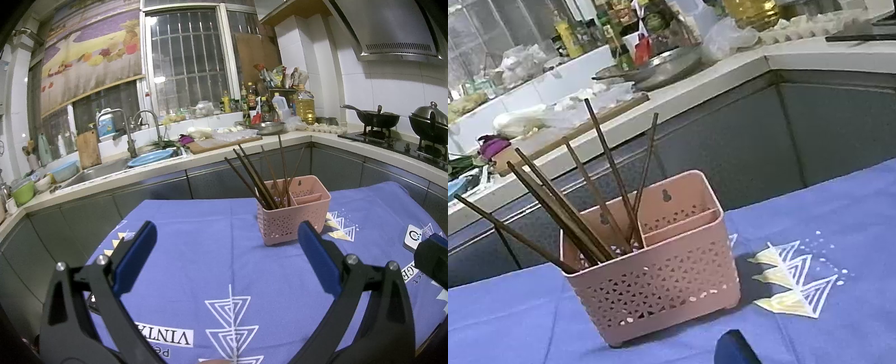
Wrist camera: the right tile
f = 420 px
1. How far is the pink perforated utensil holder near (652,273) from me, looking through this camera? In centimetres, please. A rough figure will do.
The depth is 39 cm.
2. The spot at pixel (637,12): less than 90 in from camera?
Yes
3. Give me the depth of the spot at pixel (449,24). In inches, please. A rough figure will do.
Its depth is about 53 in.
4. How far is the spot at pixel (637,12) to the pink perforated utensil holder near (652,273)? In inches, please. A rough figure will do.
45 in
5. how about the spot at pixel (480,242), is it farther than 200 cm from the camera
No
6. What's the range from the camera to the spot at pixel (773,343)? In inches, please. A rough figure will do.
It's 14 in away.
